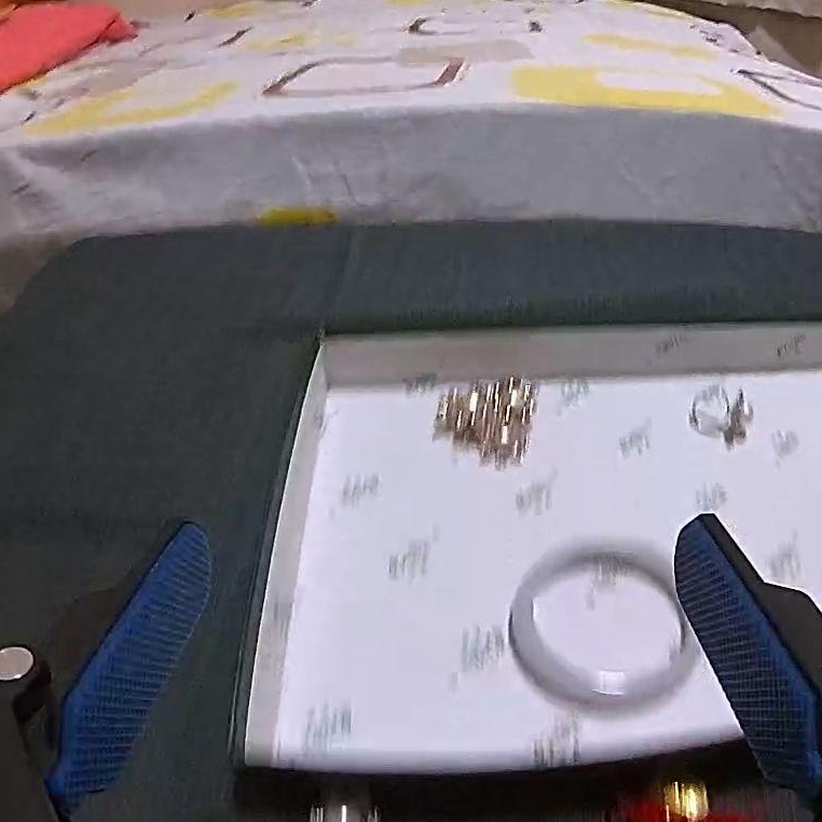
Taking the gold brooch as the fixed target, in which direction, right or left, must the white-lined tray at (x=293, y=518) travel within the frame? right
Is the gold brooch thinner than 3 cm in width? nope
